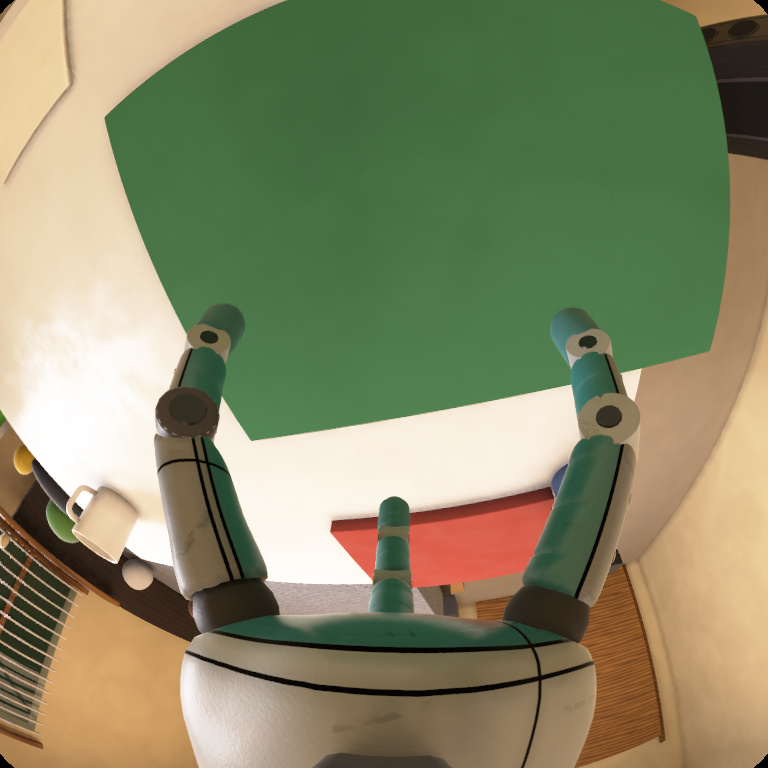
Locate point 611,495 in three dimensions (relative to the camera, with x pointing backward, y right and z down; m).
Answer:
(-0.046, 0.041, 0.020)

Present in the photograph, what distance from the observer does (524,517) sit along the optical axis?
0.320 m

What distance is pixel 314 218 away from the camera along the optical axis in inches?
6.36

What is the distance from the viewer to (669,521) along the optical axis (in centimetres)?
182.7

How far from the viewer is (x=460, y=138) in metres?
0.132

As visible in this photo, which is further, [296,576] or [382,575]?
[296,576]

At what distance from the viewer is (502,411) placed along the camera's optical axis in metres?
0.255

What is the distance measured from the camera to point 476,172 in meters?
0.142

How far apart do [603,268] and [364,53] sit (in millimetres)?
191

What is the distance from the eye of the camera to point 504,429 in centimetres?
26.6

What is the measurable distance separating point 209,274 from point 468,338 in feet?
0.575

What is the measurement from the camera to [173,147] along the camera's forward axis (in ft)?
0.424

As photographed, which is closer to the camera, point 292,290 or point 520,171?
point 520,171

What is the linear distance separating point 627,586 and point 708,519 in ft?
4.284

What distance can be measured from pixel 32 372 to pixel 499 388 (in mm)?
584

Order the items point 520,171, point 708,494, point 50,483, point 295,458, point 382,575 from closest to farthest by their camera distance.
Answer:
point 382,575, point 520,171, point 295,458, point 50,483, point 708,494

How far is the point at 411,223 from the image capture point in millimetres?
162

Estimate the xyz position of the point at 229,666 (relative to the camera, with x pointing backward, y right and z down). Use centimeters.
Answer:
(-2.6, -2.0, 3.6)

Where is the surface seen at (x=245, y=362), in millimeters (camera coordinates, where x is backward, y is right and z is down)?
(-219, -101, -16)

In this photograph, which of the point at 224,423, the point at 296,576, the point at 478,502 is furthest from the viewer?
the point at 296,576

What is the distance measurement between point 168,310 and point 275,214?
12.7 cm

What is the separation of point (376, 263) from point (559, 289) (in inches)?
4.57

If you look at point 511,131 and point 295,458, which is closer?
point 511,131
